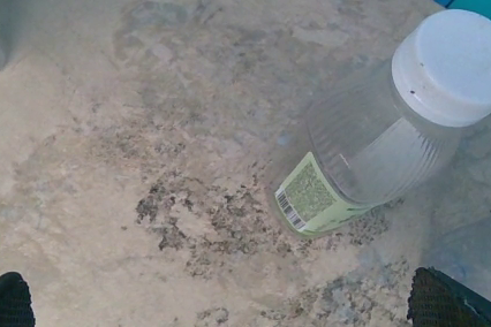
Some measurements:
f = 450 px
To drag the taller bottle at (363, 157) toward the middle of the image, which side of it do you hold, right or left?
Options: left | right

left

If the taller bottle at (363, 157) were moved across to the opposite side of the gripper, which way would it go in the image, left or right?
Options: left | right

left

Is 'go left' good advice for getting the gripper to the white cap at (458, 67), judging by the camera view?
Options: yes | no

no

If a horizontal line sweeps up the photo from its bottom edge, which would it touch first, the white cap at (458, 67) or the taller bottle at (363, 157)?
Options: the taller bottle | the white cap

the taller bottle

